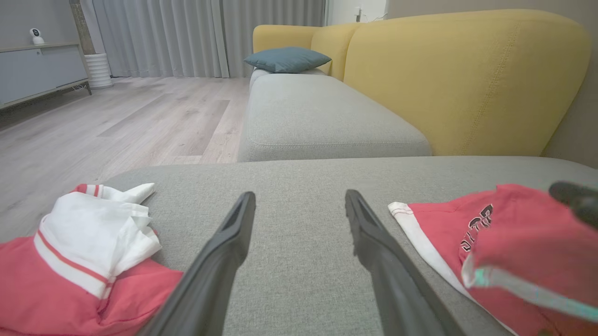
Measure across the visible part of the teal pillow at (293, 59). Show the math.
Physical size ~ 65.8 cm
Opposite edges: (244, 59), (331, 59)
Apparent size = 331 - 244 = 87 px
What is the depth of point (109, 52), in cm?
304.1
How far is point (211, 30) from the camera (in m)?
3.102
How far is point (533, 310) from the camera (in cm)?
16.5
